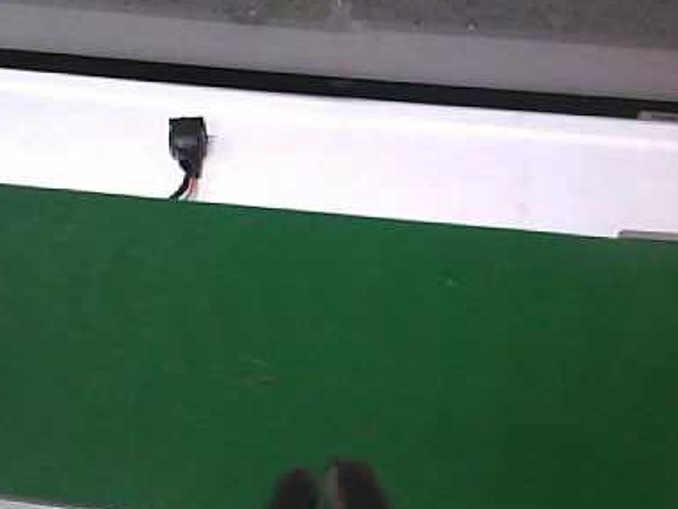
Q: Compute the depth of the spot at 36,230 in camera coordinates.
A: The distance from the camera to the spot at 36,230 is 14.8 in.
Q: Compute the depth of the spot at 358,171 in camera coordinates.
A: The distance from the camera to the spot at 358,171 is 19.6 in.
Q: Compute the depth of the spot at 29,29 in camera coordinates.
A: The distance from the camera to the spot at 29,29 is 22.1 in.
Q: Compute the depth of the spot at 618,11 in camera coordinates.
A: The distance from the camera to the spot at 618,11 is 18.3 in.
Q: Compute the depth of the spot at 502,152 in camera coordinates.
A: The distance from the camera to the spot at 502,152 is 19.9 in.
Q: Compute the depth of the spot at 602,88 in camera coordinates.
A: The distance from the camera to the spot at 602,88 is 20.5 in.
